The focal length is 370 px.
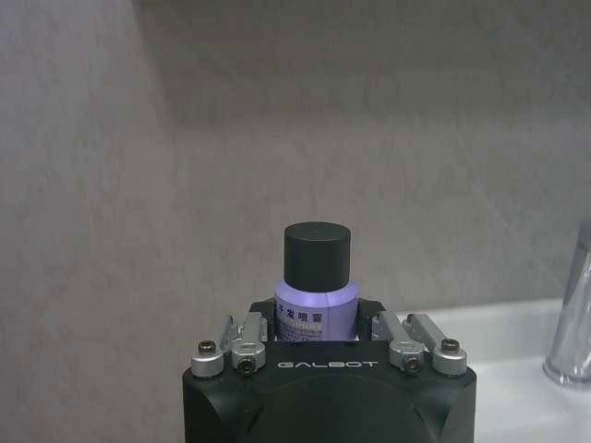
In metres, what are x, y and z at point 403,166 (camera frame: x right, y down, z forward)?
(0.125, -0.070, 0.425)

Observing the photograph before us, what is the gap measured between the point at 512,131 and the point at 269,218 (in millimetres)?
306

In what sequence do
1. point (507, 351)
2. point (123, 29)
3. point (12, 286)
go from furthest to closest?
point (507, 351)
point (12, 286)
point (123, 29)

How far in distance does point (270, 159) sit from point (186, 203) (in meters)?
0.108

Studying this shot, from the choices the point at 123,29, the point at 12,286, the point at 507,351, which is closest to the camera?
the point at 123,29

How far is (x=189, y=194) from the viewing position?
411 mm

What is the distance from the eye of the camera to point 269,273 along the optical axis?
44.2 cm

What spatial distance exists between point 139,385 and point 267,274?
221 mm

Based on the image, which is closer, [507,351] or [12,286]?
[12,286]

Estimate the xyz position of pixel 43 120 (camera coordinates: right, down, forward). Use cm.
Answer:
(-26.7, -11.2, 37.9)

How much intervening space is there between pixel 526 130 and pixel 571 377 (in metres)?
0.295

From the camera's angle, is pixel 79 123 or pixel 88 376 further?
pixel 88 376

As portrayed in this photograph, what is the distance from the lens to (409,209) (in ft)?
1.437

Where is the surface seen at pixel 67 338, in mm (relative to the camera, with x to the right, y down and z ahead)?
(-278, 136, 437)

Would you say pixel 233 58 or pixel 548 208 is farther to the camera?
pixel 548 208

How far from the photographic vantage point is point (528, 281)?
1.566ft

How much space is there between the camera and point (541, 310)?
468mm

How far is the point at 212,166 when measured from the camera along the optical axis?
1.332ft

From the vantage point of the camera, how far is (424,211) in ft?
1.445

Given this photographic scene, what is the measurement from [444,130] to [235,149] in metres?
0.242

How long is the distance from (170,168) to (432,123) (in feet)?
0.990

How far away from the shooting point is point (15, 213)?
39.8 cm

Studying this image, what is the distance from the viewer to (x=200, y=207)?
1.363 ft
